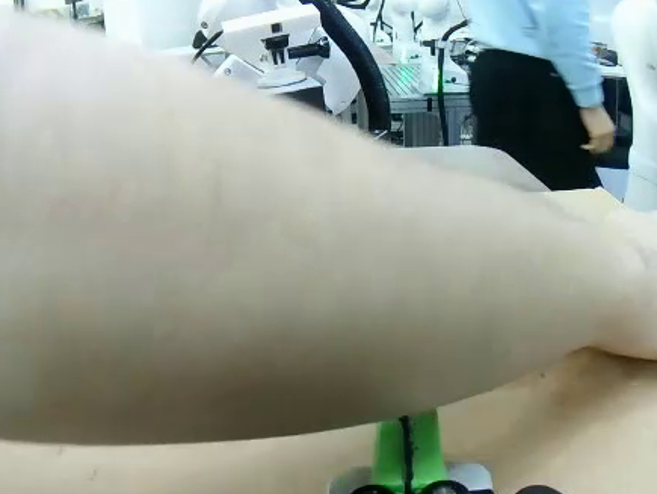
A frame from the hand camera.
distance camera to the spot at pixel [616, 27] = 63.6cm
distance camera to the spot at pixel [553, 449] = 15.2cm
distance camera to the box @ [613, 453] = 14.6cm
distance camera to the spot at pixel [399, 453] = 12.5cm
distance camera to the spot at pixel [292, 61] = 42.7cm
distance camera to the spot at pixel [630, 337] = 17.3cm
